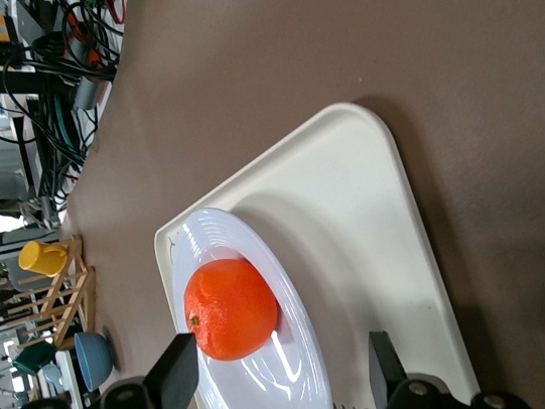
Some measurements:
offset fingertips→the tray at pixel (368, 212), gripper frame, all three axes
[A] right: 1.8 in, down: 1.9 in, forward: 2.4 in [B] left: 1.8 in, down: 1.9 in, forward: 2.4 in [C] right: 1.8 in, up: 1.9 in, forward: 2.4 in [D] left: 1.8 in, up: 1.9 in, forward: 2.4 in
[C] right: 1.8 in, up: 1.9 in, forward: 2.4 in
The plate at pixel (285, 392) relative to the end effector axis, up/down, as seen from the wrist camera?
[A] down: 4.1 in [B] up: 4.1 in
[A] down: 4.1 in
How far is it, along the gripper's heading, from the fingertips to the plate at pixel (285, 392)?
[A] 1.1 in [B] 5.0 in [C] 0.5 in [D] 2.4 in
[B] 5.0 in
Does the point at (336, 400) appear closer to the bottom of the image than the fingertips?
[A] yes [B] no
[A] yes
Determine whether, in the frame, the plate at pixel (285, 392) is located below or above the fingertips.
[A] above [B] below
[B] below
